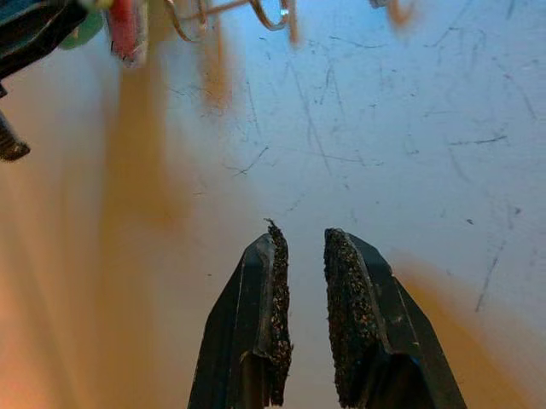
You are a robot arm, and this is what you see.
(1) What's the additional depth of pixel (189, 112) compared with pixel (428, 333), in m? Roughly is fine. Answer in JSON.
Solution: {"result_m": 0.10}
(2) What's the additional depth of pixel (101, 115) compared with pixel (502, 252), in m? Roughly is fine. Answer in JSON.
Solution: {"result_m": 0.13}
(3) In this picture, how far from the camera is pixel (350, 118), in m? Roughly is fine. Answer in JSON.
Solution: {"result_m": 0.12}
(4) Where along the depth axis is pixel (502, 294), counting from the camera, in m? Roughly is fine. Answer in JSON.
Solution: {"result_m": 0.10}
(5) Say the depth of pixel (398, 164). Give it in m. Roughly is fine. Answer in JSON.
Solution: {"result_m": 0.11}
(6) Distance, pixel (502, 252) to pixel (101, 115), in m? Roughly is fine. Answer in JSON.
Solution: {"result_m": 0.23}
